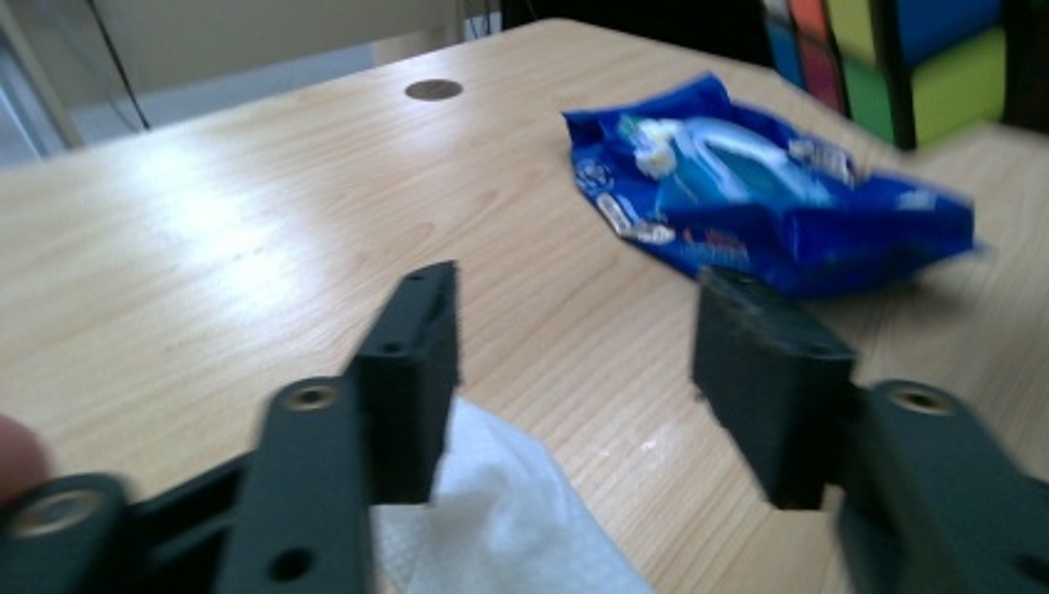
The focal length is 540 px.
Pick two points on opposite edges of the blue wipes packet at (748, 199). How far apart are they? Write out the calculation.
True span ≈ 21.2 cm
Opposite edges: (570, 112), (906, 276)
Span in pixels = sqrt((906 - 570)^2 + (276 - 112)^2) = 374 px
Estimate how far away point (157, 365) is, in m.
0.221
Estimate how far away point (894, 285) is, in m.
0.263
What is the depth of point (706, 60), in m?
0.513
